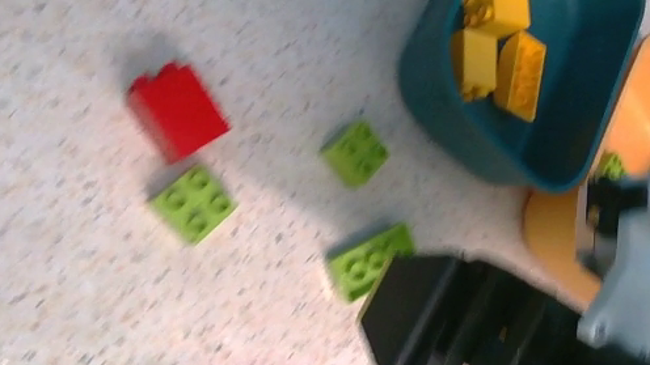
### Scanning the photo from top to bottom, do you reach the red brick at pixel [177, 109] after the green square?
no

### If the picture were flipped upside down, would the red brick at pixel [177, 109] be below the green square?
yes

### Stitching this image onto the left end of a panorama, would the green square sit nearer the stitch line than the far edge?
no

